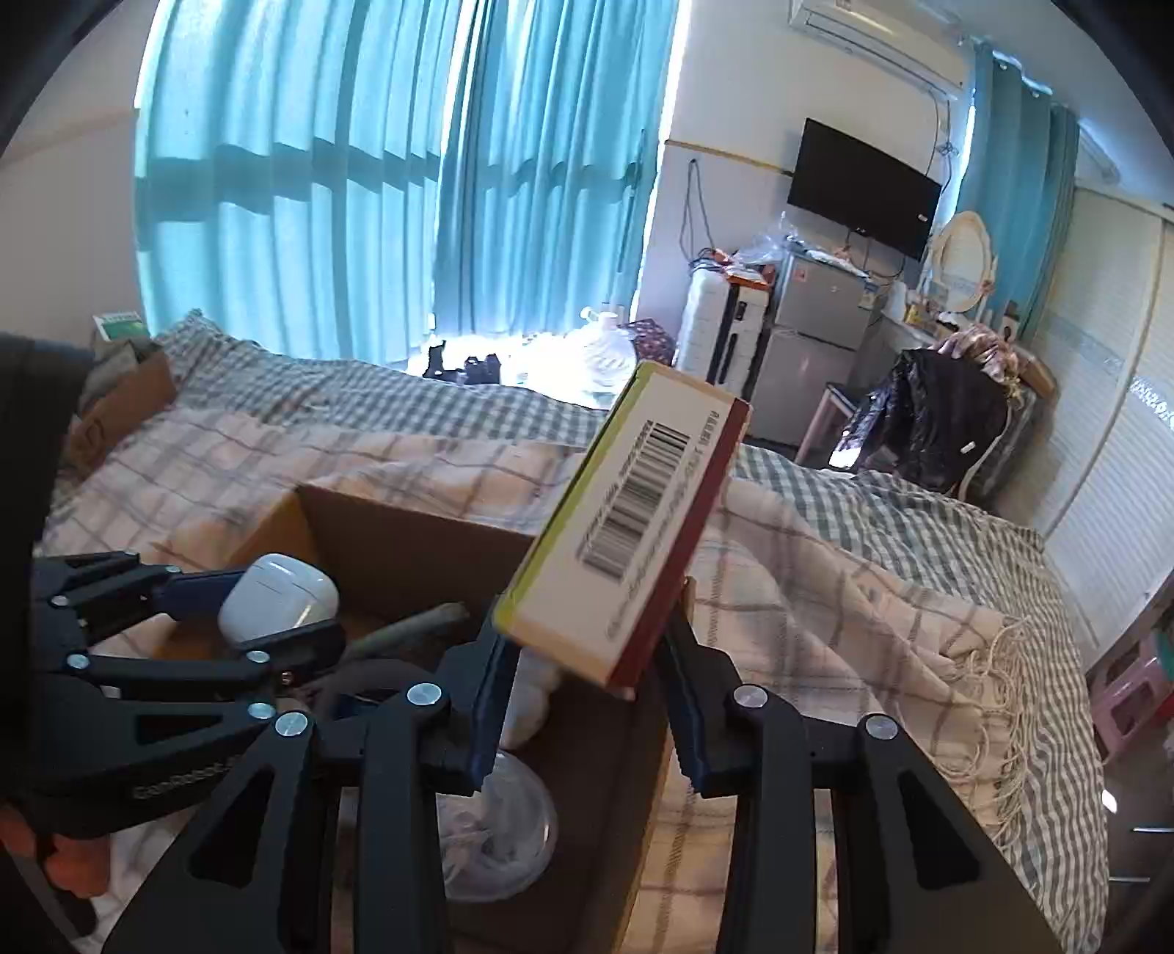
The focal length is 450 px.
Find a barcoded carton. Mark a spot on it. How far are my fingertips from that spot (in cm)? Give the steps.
Where the fingertips would meet: pixel (589, 617), depth ≈ 12.9 cm
Barcoded carton: pixel (632, 536), depth ≈ 8.4 cm
Ahead = object depth − fingertip depth = 8.4 − 12.9 = -4.5 cm
Right of the fingertips ≈ 0.8 cm
Down from the fingertips ≈ -2.8 cm
Straight-line distance = √(ahead² + right² + down²) = √((-4.5)² + 0.8² + (-2.8)²) = 5.4 cm
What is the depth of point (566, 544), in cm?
8.4
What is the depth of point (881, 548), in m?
0.34
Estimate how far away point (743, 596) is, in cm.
27.8
